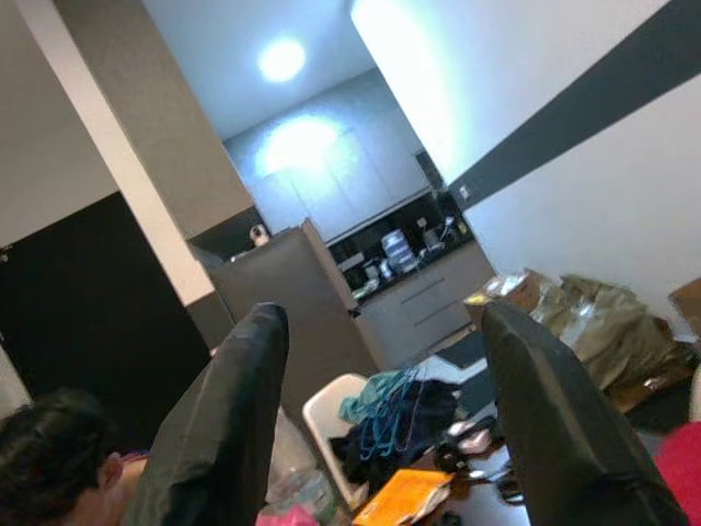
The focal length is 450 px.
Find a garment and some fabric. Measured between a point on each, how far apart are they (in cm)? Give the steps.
Garment: at (422, 408), depth: about 123.4 cm
Fabric: at (383, 384), depth: about 136.7 cm
Difference in the image plane: about 10.1 cm
Depth difference = 136.7 - 123.4 = 13.3 cm
Total distance = sqrt(difference in the image plane^2 + depth difference^2) = sqrt(10.1^2 + 13.3^2) = 16.7 cm
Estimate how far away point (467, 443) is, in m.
0.678
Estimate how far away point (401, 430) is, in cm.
121.9
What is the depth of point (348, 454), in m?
1.230
